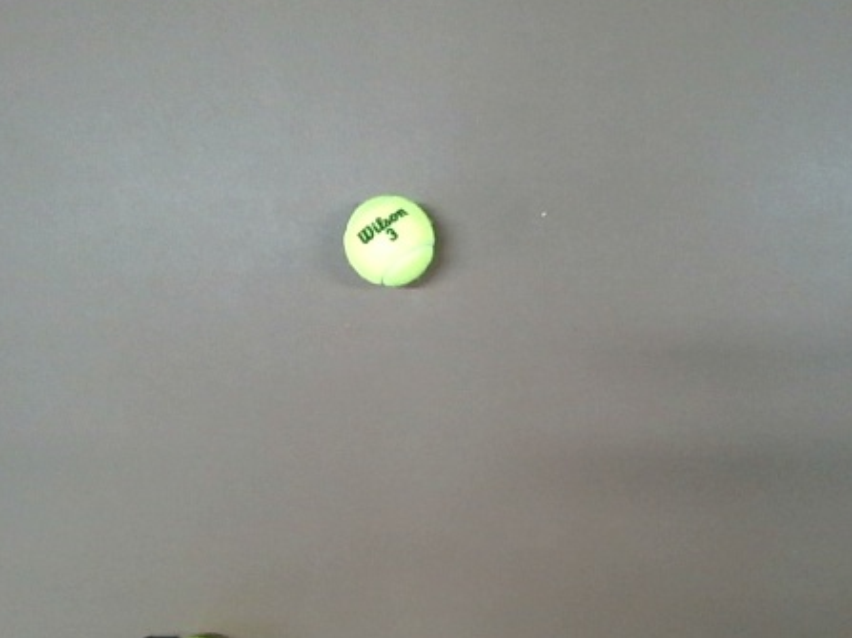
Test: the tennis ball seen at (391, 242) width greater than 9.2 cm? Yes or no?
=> No
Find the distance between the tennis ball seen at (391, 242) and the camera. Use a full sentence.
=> The tennis ball seen at (391, 242) sits 544 mm from the camera.
